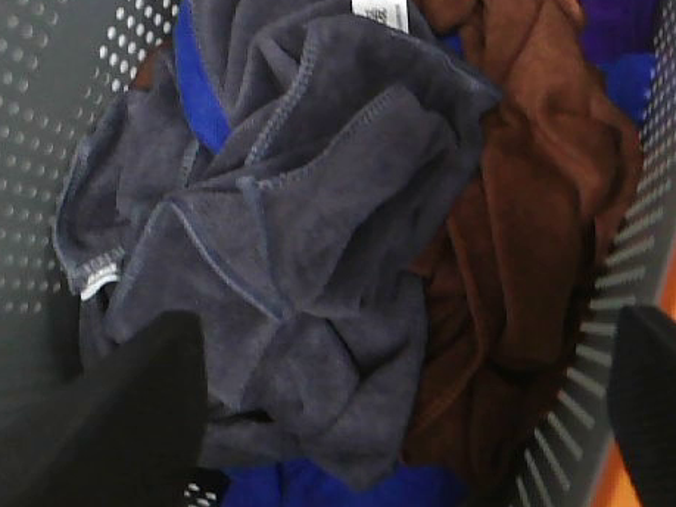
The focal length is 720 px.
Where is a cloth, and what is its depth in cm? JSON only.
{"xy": [295, 230], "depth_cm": 27.5}
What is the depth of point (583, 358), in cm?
27.9
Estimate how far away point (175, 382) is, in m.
0.105
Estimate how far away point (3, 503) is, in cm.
6.7
